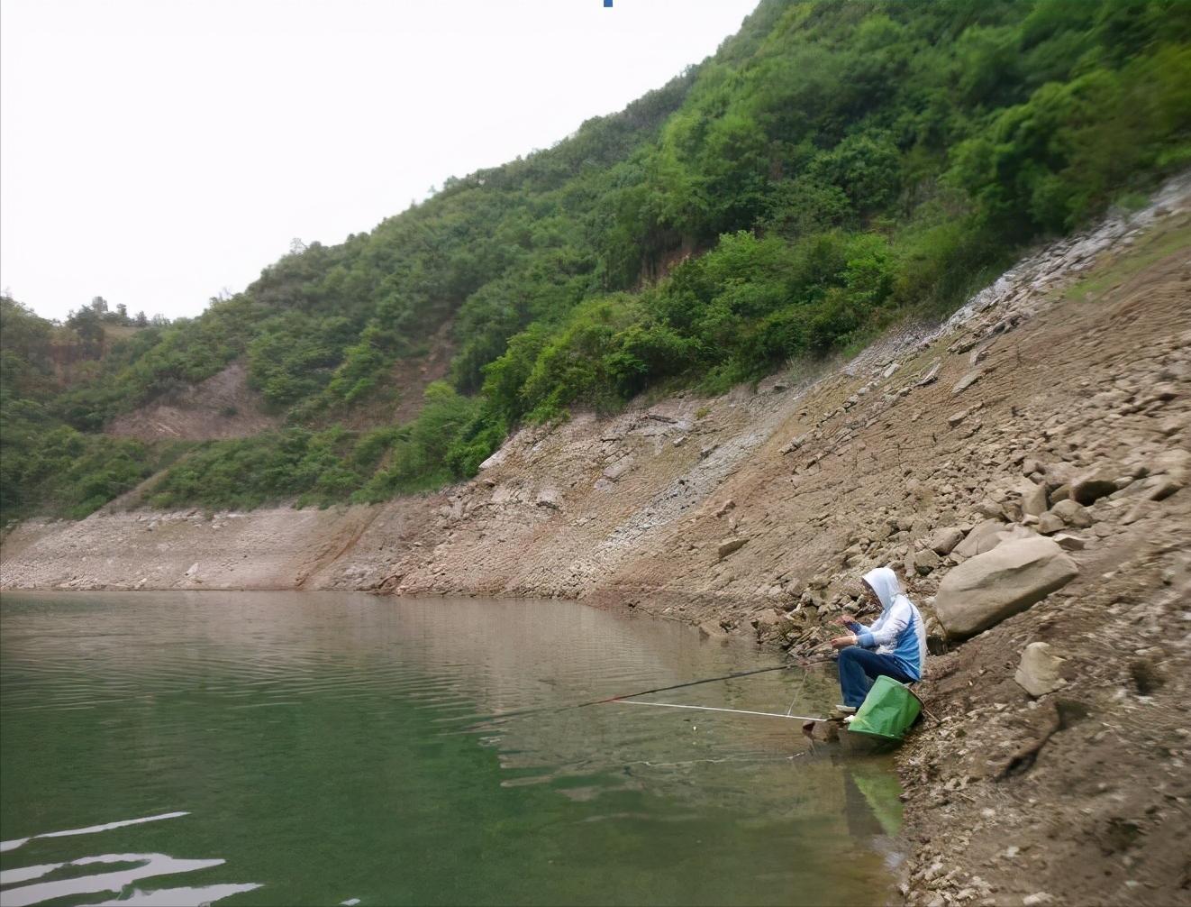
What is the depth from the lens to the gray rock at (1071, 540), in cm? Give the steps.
Edge pixels: (1051, 536), (1085, 546)
Actual span across the view ~ 34.3 cm
Span in the image = sqrt((1085 - 1051)**2 + (546 - 536)**2) = 35 px
Focal length ~ 770 px
Depth = focal length * actual span / span in the image = 770 * 34.3 / 35 = 754.6 cm
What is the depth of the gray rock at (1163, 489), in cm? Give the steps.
Edge pixels: (1144, 498), (1180, 479)
Actual span across the view ~ 39.8 cm
Span in the image = sqrt((1180 - 1144)**2 + (498 - 479)**2) = 41 px
Depth = focal length * actual span / span in the image = 770 * 39.8 / 41 = 747.5 cm
